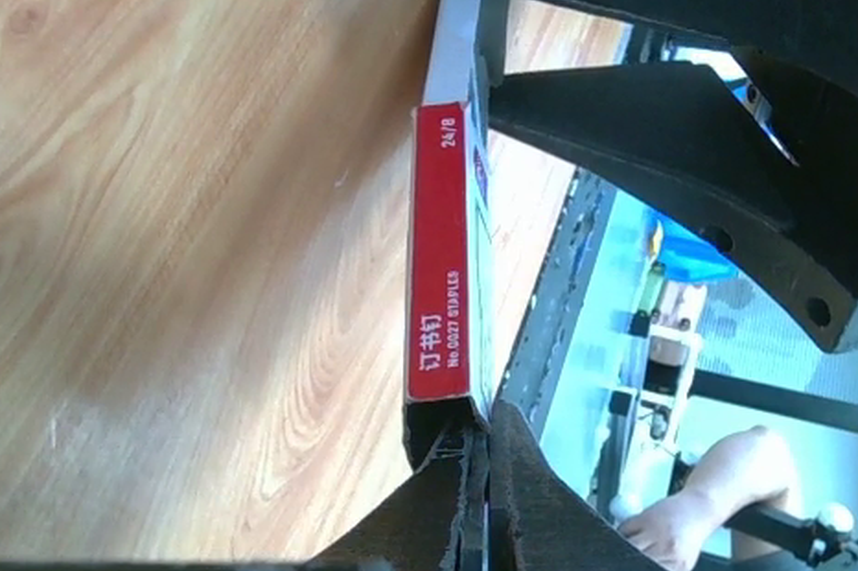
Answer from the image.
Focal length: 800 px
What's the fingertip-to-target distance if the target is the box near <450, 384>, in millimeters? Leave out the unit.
30
